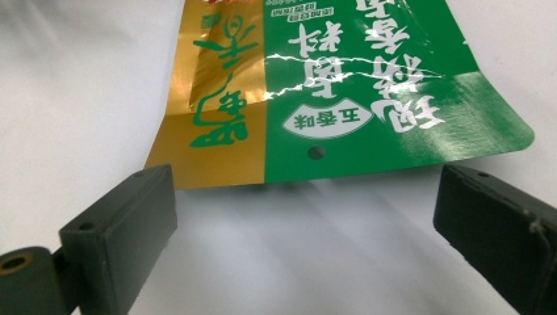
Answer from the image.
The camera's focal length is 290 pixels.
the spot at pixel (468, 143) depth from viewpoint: 0.115 meters.
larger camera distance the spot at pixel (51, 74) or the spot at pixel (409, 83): The spot at pixel (51, 74).
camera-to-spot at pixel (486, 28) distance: 0.158 meters.
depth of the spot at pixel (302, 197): 0.131 meters.
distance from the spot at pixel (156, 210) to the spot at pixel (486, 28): 0.190 meters.
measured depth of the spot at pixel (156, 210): 0.080 meters.
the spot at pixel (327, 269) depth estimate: 0.116 meters.
